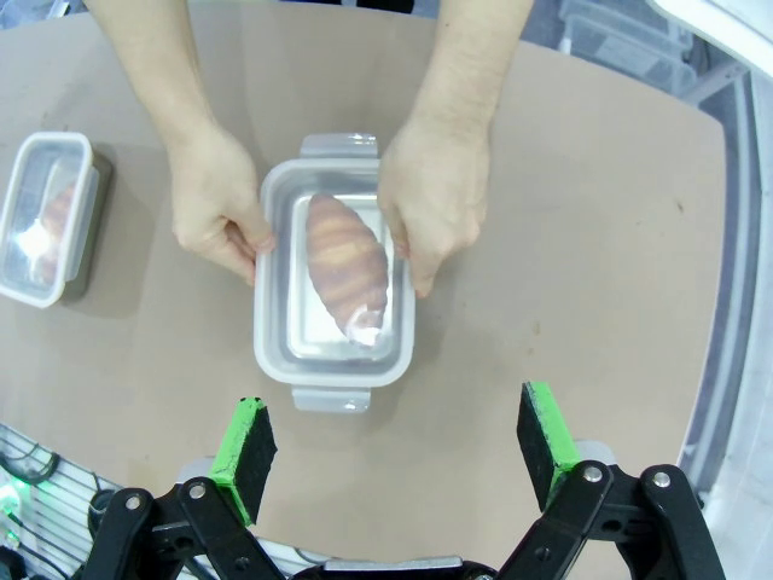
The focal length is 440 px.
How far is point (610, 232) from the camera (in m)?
0.415
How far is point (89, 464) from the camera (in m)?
0.419
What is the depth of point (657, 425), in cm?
41.2
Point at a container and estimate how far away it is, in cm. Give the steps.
Location: (331, 367)
Edge pixels: (331, 411), (339, 134)
Size in pixels = √((339 − 331)² + (411 − 134)²) = 277 px
Actual size ≈ 25.9 cm
Depth = focal length × actual size / size in pixels = 440 × 25.9 / 277 = 41.1 cm
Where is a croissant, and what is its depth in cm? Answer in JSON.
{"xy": [344, 254], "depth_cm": 36.3}
